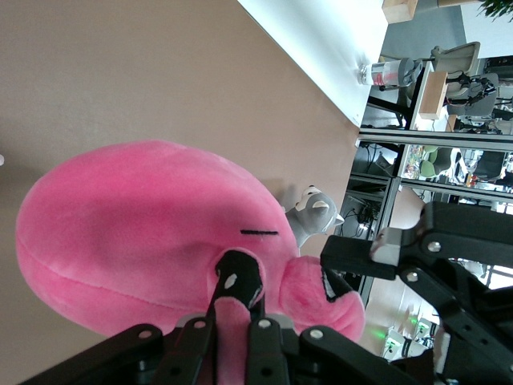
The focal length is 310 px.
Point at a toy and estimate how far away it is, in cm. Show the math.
Pixel: (314, 214)
Opposite edges: (301, 198), (320, 233)
Apparent span = √((320 − 301)² + (233 − 198)²) = 40 px
Physical span ≈ 10.4 cm
Distance = focal length × physical span / apparent span = 310 × 10.4 / 40 = 80.6 cm
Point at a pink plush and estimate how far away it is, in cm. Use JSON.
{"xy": [125, 230], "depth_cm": 17.8}
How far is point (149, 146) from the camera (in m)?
0.204
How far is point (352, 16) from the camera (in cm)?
100.9
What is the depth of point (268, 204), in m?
0.198
